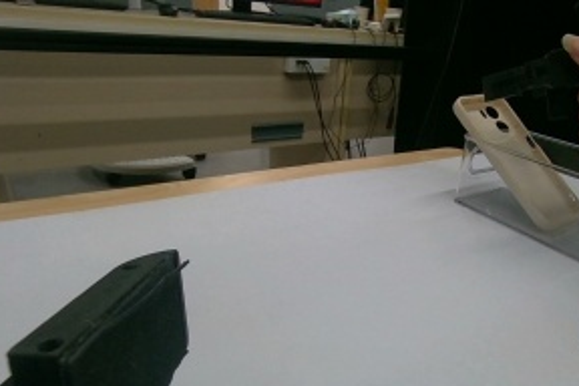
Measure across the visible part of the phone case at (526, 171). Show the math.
Real size ≈ 16.7 cm
Edge pixels: (472, 98), (565, 224)
Size in the image = sqrt((565 - 472)^2 + (224 - 98)^2) = 157 px
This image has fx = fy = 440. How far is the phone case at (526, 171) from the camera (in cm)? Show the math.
Distance from the camera = focal length * real size / size in the image = 440 * 16.7 / 157 = 46.8 cm
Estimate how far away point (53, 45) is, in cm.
89.4
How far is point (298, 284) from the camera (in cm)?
30.9
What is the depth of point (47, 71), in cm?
116.1
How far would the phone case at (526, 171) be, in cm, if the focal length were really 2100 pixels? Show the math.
Distance from the camera = focal length * real size / size in the image = 2100 * 16.7 / 157 = 223.4 cm
